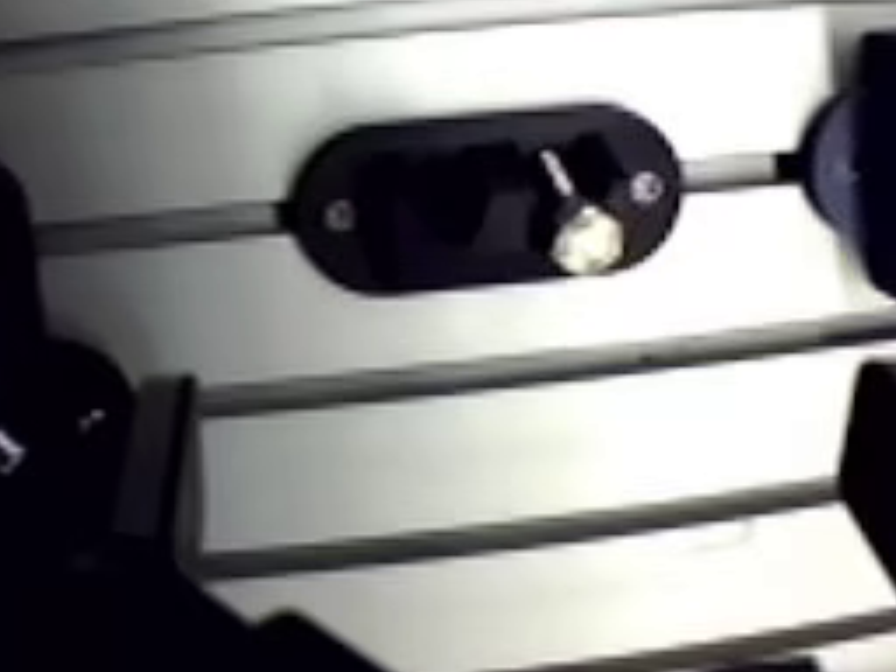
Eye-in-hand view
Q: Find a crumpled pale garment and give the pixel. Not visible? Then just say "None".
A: None
